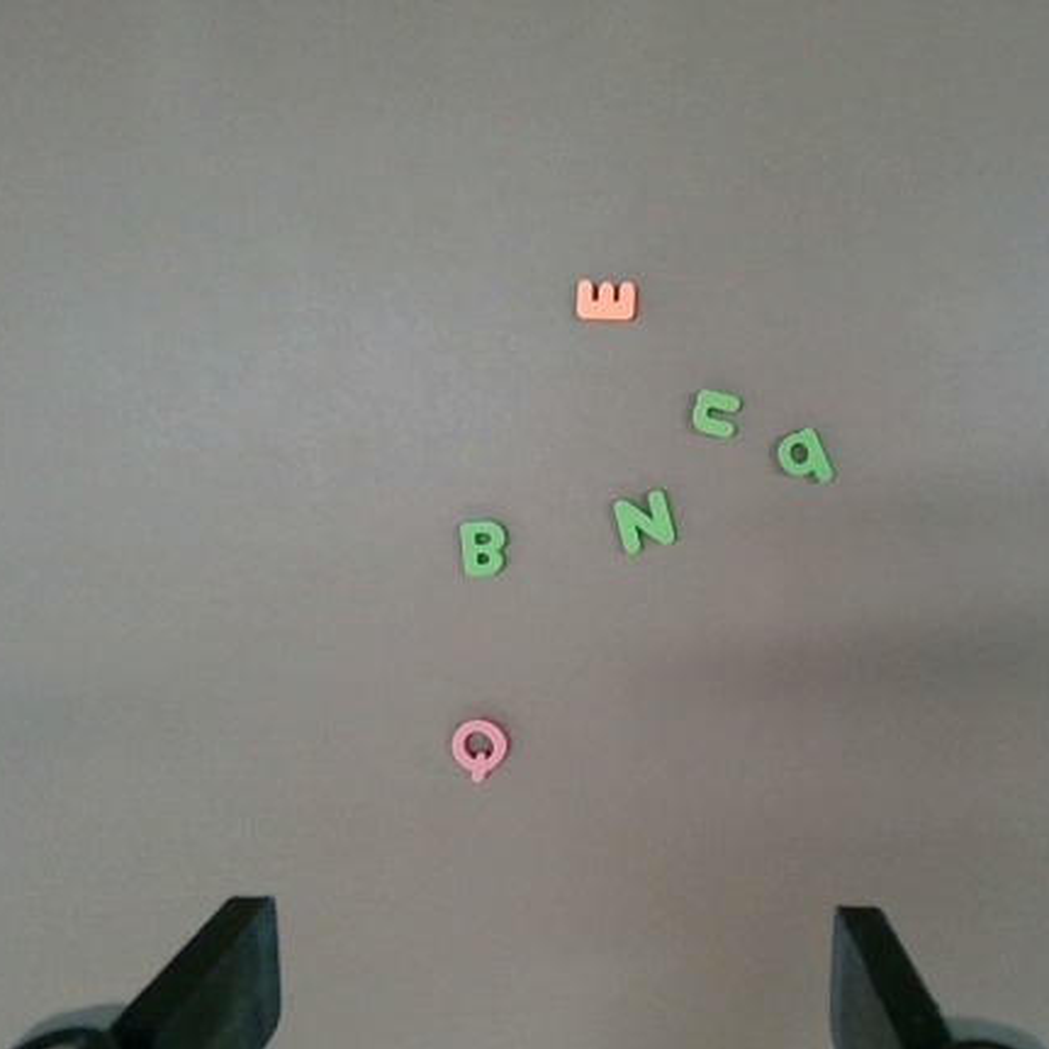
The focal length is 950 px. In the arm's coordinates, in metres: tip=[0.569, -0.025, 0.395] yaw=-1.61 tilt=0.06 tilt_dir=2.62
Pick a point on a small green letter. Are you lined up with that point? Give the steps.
Small green letter: pixel (799, 456)
Going straight down, the gripper lands at: (616, 606)
Gap right in the picture ≈ 0.108 m
Gap up in the picture ≈ 0.086 m
Picture right, in the arm's axes = (cos(yaw), sin(yaw)) = (cos(-1.61), sin(-1.61)) = (-0.039, -0.999)
Picture up, in the arm's axes = (-sin(yaw), cos(yaw)) = (0.999, -0.039)
Move = gap right × picture right + gap up × picture up = 0.108 × (-0.039, -0.999) + 0.086 × (0.999, -0.039) = (0.082, -0.111) m
New position = tip + move = (0.569, -0.025) + (0.082, -0.111) = (0.651, -0.136) m
Length of the move = √(0.082² + (-0.111)²) = 0.138 m
Lined up (within 0.02 m)? 0.138 ≥ 0.02, so no
